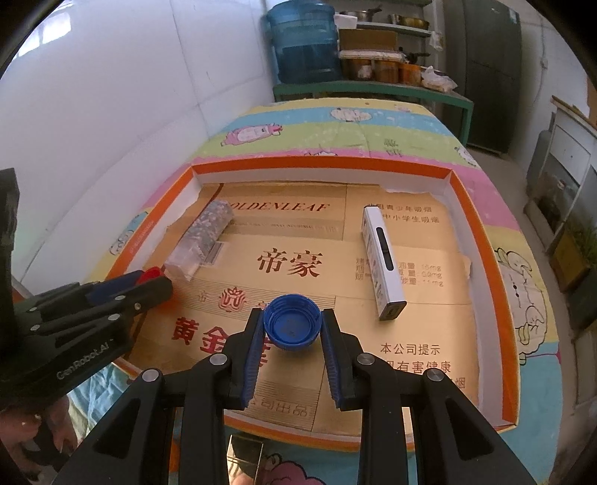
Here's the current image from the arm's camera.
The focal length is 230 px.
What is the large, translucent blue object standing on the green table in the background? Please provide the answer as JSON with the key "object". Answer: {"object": "water jug"}
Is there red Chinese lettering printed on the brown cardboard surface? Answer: Yes, there is.
How far is the white box at (383, 263) from me, looking through this camera? Answer: That's 131 mm.
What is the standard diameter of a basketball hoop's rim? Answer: The standard inner diameter of a basketball hoop's rim is 18 inches, or about 46 centimetres.
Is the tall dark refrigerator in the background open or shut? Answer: It is shut.
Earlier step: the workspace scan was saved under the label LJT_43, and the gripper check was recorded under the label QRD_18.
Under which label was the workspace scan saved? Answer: The workspace scan was saved under the label LJT_43.
